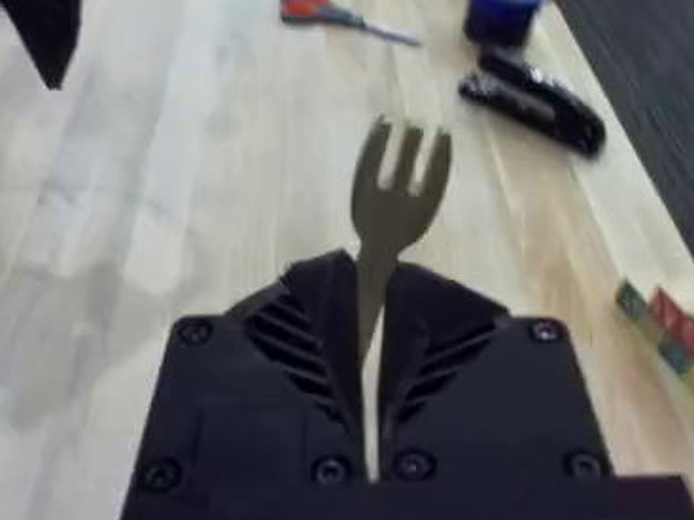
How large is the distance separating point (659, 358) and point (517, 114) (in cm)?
34.0

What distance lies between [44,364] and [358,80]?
0.489 meters

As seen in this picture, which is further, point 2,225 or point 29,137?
point 29,137

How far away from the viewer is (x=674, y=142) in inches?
93.29

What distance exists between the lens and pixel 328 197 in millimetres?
691

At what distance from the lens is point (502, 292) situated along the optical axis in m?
0.634

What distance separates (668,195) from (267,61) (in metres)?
1.746

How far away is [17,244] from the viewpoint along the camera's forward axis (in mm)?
607

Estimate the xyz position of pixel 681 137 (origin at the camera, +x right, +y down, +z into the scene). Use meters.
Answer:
(1.185, -0.436, 2.401)

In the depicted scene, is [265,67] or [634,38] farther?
[634,38]

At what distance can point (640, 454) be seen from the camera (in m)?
0.535

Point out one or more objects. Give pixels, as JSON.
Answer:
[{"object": "wooden fork", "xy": [399, 188]}]

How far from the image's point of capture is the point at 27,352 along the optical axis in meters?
0.538

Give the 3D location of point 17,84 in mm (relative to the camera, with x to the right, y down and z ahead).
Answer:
(-361, -194, 759)

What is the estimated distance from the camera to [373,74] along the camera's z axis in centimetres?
84.9

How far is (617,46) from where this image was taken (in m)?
2.780

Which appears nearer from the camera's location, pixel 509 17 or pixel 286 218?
pixel 286 218

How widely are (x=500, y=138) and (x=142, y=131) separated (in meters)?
0.397
